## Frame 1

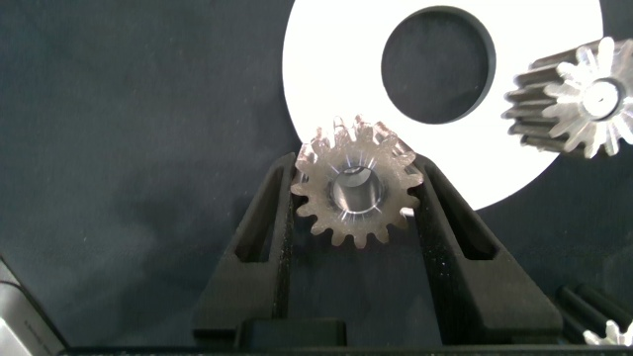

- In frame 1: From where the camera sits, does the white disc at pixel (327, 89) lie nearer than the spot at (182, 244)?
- Yes.
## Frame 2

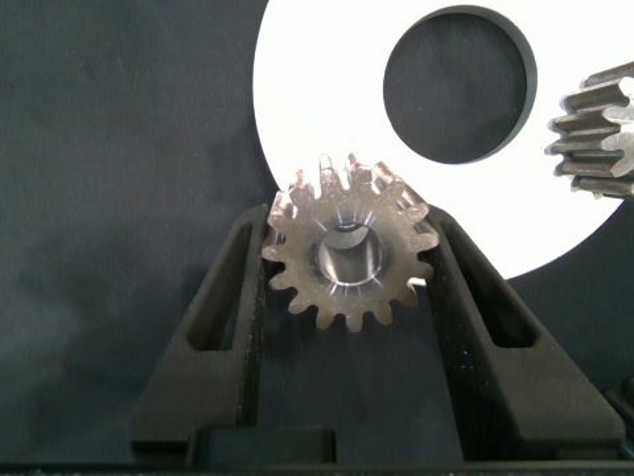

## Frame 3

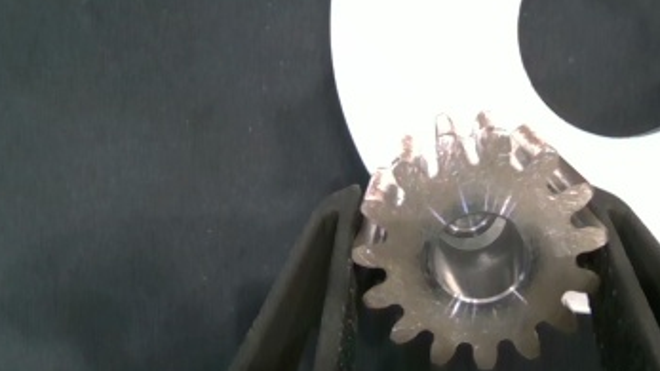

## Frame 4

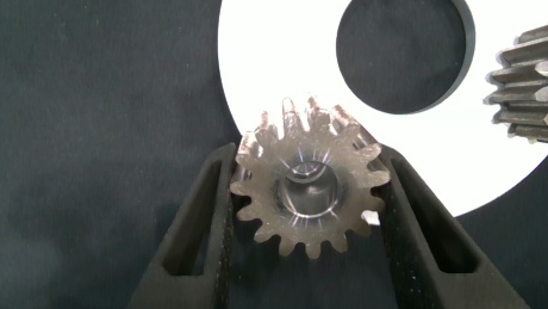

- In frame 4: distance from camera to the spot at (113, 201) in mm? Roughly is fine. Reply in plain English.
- It's about 159 millimeters away.
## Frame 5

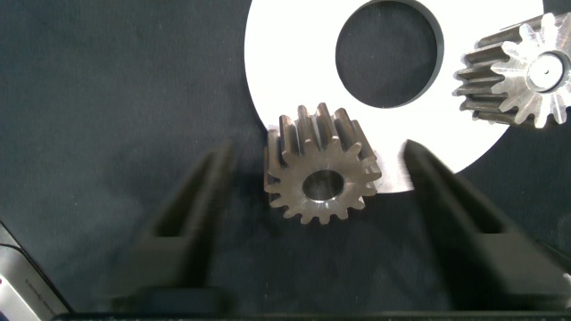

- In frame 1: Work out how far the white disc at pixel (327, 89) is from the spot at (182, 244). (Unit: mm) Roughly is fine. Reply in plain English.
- Straight line: 110 millimeters.
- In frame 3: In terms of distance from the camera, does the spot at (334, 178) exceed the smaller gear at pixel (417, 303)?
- Yes.
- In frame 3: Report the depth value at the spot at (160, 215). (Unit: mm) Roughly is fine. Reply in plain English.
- The spot at (160, 215) sits about 166 millimeters away.
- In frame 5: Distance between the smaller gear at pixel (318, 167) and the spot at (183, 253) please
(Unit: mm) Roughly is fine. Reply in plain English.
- That's roughly 54 millimeters.
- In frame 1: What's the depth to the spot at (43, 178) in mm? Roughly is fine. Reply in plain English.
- Somewhere near 165 millimeters.
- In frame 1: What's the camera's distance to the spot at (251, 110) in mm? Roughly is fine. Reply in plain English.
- About 153 millimeters from the camera.
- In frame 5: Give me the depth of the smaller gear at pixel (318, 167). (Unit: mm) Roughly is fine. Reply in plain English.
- Looks like 105 millimeters.
